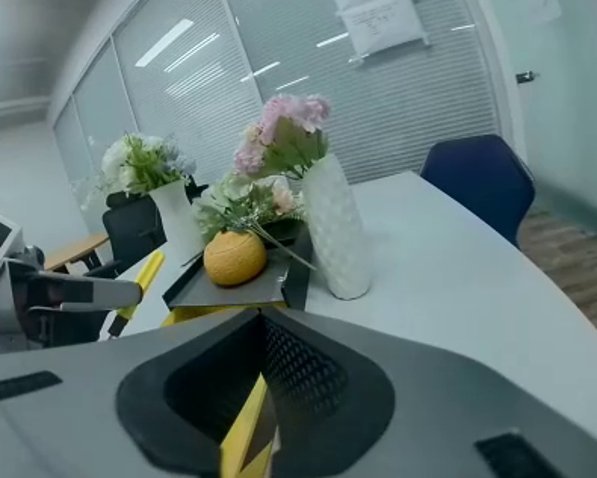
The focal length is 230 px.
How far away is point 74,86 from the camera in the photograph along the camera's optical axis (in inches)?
56.61

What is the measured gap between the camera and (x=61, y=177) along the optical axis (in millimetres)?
2224

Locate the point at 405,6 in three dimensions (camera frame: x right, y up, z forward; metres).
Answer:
(0.508, 0.939, 0.638)

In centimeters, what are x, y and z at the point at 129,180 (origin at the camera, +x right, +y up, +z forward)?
(-30.5, 9.6, 33.4)

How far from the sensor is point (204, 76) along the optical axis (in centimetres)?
104.8

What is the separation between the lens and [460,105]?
2.607ft

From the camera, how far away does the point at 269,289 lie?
1.008 ft

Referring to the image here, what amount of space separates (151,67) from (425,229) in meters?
1.849

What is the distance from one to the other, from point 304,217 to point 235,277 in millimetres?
188

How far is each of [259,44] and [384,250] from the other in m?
1.153

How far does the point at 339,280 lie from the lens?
1.058 ft

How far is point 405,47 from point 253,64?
749mm

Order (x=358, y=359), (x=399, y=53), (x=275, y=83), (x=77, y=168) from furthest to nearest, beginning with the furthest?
(x=77, y=168), (x=275, y=83), (x=399, y=53), (x=358, y=359)

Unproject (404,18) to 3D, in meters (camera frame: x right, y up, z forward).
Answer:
(0.497, 0.892, 0.671)

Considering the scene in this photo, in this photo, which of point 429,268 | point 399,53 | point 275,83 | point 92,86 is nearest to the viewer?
point 429,268

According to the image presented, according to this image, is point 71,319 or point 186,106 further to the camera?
point 186,106

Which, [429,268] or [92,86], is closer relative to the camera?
[429,268]

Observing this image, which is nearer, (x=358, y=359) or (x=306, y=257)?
(x=358, y=359)

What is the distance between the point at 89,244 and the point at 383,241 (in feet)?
6.742

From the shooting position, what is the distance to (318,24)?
779mm

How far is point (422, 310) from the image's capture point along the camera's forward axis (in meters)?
0.282

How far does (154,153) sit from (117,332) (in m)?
0.303

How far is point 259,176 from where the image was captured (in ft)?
0.870
